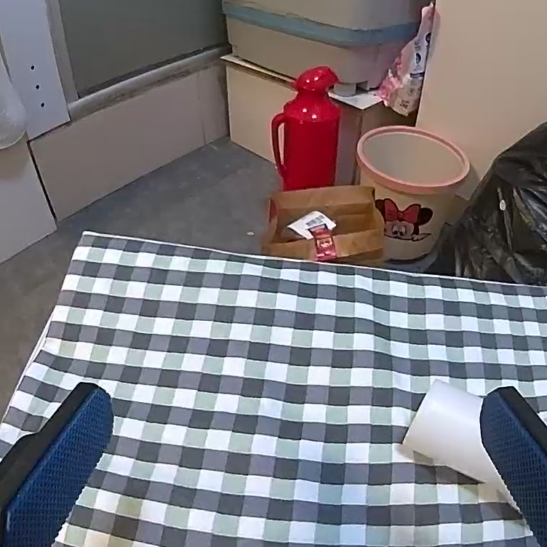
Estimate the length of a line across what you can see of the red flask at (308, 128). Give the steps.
Actual size: about 14.3 cm
Opposite edges: (271, 128), (339, 128)
Size in the image = 339 - 271 = 68 px
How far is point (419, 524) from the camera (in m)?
0.15
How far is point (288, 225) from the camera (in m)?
0.70
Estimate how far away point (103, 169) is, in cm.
109.6
